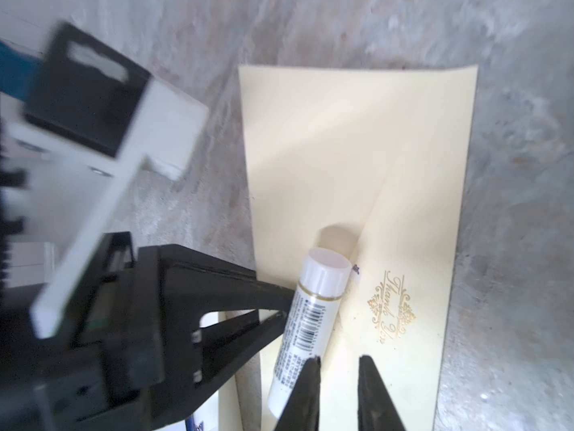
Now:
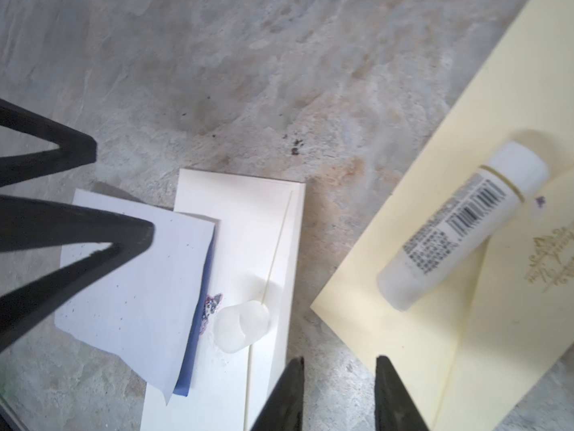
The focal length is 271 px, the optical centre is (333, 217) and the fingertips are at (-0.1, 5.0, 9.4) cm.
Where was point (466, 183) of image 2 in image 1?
[294, 302]
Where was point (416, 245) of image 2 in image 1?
[282, 371]
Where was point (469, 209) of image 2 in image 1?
[304, 329]
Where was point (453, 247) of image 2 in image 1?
[307, 361]
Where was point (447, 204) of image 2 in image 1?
[289, 326]
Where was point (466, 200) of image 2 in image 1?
[299, 322]
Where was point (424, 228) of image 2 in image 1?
[282, 351]
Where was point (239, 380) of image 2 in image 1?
out of view
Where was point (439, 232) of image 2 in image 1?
[292, 356]
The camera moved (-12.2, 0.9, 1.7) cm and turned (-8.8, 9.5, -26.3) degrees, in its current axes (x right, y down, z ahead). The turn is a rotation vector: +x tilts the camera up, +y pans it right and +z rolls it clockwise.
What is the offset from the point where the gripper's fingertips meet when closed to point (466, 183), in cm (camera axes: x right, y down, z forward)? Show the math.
In image 1: (294, 302)
Lens distortion: small
Without the rotation = (294, 302) rotated by (8.8, -9.5, 26.3) degrees = (225, 226)
Shift in x = 225 − 466 = -241 px
Pixels from centre = 225 − 333 = -108 px
Depth = (focal length × move right − pixels from centre × move ahead) / shift = (271 × (-12.2) − (-108) × 1.7) / (-241) = (-3306.2 − (-183.6)) / (-241) = -3122.6 / (-241) = 13.0 cm
Right of the camera = (x − centre x) × depth / focal length = (466 − 333) × 13.0 / 271 = 6.4 cm
Down from the camera = (y − centre y) × depth / focal length = (183 − 217) × 13.0 / 271 = -1.6 cm
Offset = (right, down, depth) − fingertips = (6.4, -1.6, 13.0) − (-0.1, 5.0, 9.4) = (6.5, -6.6, 3.6) cm
If I closed now, would that point be between the fingertips? no
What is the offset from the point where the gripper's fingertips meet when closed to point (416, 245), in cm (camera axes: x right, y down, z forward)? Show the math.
In image 1: (282, 371)
Lens distortion: small
Without the rotation = (282, 371) rotated by (8.8, -9.5, 26.3) degrees = (185, 282)
Shift in x = 185 − 416 = -231 px
Pixels from centre = 185 − 333 = -148 px
Depth = (focal length × move right − pixels from centre × move ahead) / shift = (271 × (-12.2) − (-148) × 1.7) / (-231) = (-3306.2 − (-251.6)) / (-231) = -3054.6 / (-231) = 13.2 cm
Right of the camera = (x − centre x) × depth / focal length = (416 − 333) × 13.2 / 271 = 4.0 cm
Down from the camera = (y − centre y) × depth / focal length = (245 − 217) × 13.2 / 271 = 1.4 cm
Offset = (right, down, depth) − fingertips = (4.0, 1.4, 13.2) − (-0.1, 5.0, 9.4) = (4.1, -3.6, 3.8) cm
If I closed now, would that point be between the fingertips? no
